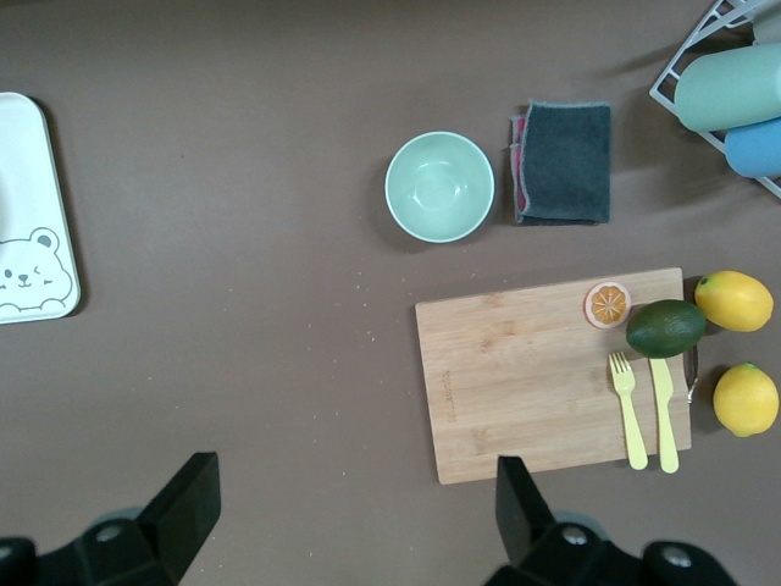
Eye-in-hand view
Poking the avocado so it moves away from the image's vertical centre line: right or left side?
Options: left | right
left

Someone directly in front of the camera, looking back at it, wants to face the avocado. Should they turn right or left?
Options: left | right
left

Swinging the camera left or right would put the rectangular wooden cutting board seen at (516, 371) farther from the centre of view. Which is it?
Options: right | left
left

